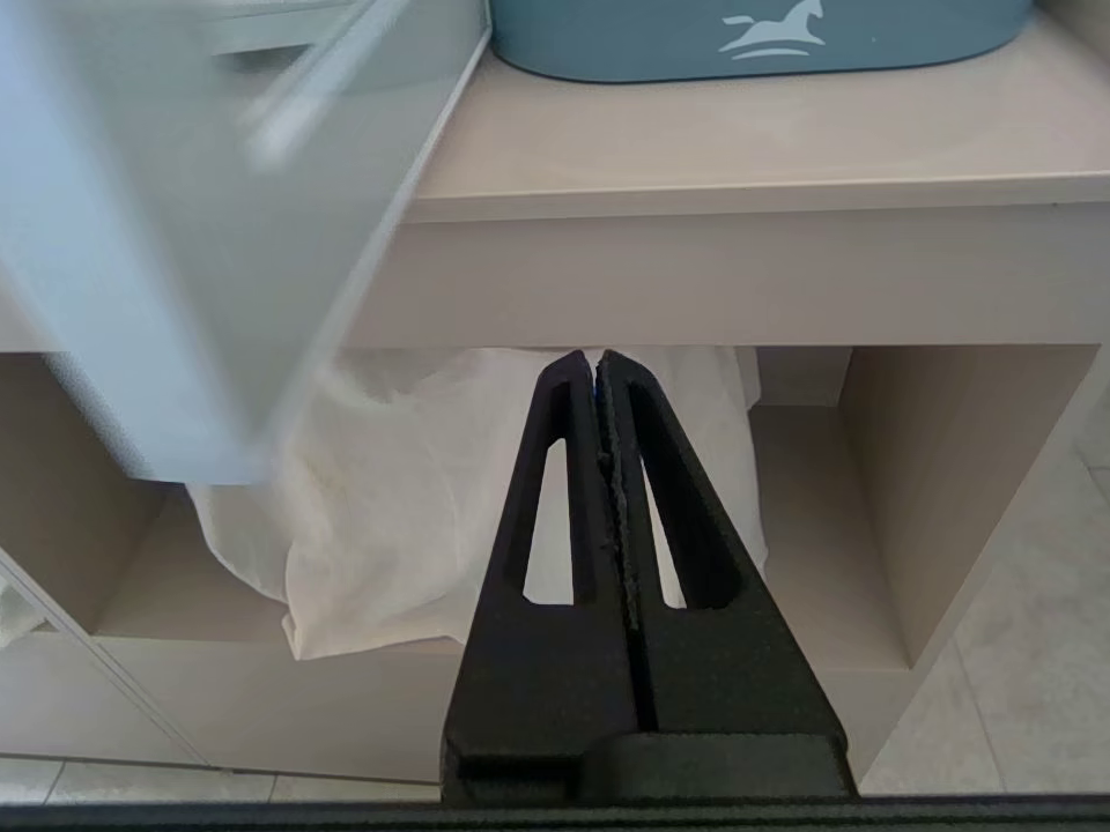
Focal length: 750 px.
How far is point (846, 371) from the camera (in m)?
0.88
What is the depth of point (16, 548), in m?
0.69
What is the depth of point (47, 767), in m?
1.09
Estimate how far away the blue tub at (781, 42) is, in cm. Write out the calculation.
True span ≈ 30.1 cm
Edge pixels: (490, 42), (1008, 42)
Span in pixels = 1008 - 490 = 518 px
Distance from the camera = focal length · true span / span in pixels = 750 · 30.1 / 518 = 43.6 cm
